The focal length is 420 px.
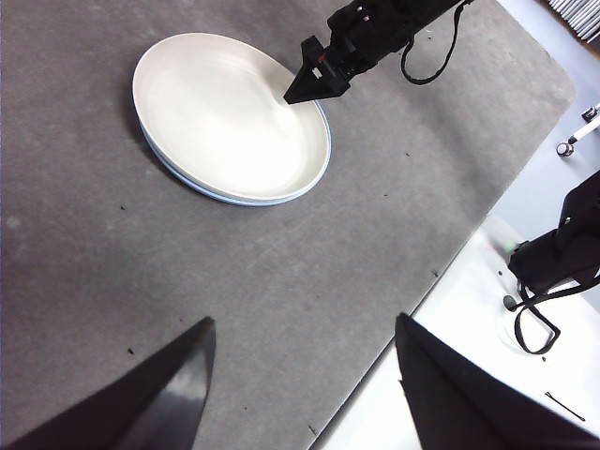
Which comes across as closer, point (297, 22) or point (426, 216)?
point (426, 216)

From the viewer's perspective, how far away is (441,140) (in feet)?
1.941

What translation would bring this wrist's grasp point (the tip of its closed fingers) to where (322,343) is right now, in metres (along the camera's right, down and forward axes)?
(0.013, 0.079, 0.268)

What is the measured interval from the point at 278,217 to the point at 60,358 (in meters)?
0.221

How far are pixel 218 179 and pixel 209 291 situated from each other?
111 millimetres

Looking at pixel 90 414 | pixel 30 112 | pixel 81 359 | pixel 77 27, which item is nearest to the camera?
pixel 90 414

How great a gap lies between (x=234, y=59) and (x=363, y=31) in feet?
0.503

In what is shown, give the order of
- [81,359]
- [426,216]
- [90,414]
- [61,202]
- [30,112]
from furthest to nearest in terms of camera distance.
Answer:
1. [426,216]
2. [30,112]
3. [61,202]
4. [81,359]
5. [90,414]

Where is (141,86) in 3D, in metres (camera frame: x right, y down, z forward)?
(-0.156, -0.131, 0.403)

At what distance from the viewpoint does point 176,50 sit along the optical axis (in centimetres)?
44.6

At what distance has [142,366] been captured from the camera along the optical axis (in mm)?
93

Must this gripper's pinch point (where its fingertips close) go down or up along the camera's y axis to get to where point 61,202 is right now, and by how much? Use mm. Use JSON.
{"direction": "up", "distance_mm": 49}

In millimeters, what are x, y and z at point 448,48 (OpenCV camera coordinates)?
(232, -291, 702)

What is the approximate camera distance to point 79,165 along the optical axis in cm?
37.1

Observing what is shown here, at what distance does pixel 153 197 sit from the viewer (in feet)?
1.269

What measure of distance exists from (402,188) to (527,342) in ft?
0.737

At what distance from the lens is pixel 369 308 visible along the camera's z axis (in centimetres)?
42.8

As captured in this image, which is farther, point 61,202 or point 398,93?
point 398,93

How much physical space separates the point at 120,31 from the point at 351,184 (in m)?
0.297

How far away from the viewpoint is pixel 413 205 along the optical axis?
0.516 metres

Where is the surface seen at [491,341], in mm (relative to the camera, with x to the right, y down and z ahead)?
(201, 127, 467)

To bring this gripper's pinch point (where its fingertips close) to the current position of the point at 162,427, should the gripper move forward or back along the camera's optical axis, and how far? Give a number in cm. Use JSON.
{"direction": "back", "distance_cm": 3.6}

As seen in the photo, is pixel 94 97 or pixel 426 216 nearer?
pixel 94 97

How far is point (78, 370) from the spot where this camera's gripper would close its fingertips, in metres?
0.257

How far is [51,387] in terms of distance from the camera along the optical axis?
0.296 m

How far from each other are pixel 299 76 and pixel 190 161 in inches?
6.15

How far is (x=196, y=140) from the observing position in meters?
0.424
